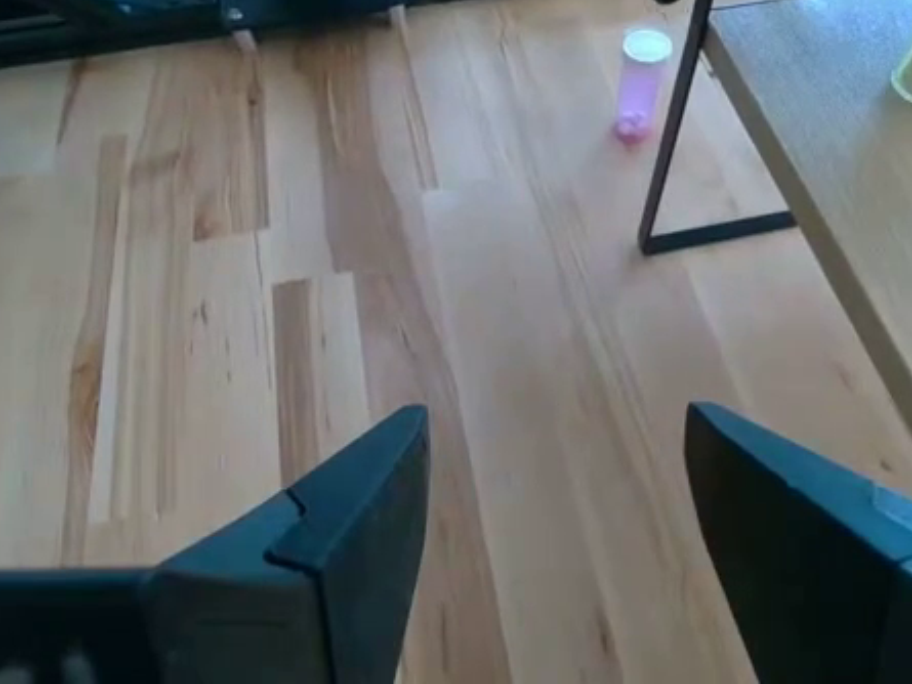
Query: Within 2 inches, is the end effector aimed at the pink bottle?
Result: No
Query: how far to the black shelf leg from the fingertips
Result: Roughly 11.5 inches.
Query: How far forward of the tool tip is the pink bottle, along the tool axis?
Result: The pink bottle: 11.6 inches.
